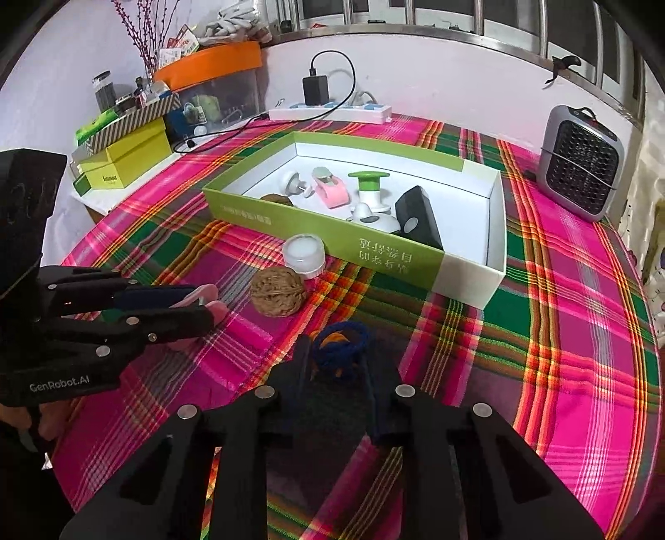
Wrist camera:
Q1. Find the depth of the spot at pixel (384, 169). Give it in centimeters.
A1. I'd estimate 25.9 centimeters.

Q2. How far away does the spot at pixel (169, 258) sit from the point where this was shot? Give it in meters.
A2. Its depth is about 0.197 meters.

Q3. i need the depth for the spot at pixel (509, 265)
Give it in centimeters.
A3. Roughly 16.4 centimeters from the viewpoint.

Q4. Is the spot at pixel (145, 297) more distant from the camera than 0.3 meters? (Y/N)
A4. N

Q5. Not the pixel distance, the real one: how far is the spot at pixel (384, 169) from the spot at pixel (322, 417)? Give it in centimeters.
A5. I get 24.7 centimeters.

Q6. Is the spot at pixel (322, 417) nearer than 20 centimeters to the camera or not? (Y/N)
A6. Y

